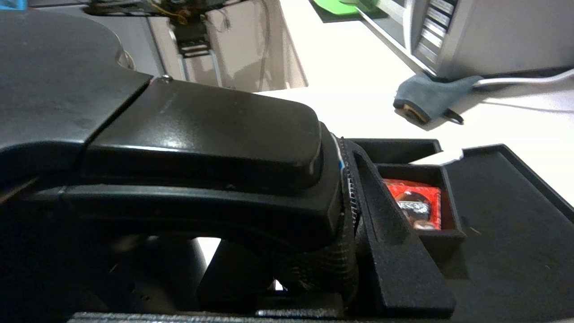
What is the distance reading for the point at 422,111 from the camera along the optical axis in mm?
490

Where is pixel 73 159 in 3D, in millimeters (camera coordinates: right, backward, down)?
(-40, -53, -1)

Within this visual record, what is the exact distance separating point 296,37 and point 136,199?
32.18 inches

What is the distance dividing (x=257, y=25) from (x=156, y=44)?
0.570 metres

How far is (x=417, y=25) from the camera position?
572 mm

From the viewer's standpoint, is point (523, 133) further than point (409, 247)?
Yes

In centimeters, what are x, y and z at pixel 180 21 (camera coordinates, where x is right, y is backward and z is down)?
(-44.4, -117.6, -58.9)

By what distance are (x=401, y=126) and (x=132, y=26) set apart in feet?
5.138

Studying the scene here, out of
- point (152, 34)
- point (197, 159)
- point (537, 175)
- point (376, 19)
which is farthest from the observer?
point (152, 34)

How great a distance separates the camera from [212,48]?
1276 millimetres

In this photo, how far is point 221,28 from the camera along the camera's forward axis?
142.1 centimetres

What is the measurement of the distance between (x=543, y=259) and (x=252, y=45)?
1554 millimetres

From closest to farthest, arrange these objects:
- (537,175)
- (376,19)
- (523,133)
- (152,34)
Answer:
(537,175) < (523,133) < (376,19) < (152,34)

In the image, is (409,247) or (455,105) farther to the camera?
(455,105)

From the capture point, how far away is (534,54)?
0.562 metres

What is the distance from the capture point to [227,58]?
5.274 ft

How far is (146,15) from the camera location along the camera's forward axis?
1234 millimetres

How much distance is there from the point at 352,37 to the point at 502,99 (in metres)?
0.401

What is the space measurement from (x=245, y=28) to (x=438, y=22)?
120.5cm

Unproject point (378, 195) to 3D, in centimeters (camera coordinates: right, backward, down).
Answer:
(2.7, -8.6, 0.9)

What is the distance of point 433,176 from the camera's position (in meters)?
0.327

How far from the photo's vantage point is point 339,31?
31.97 inches
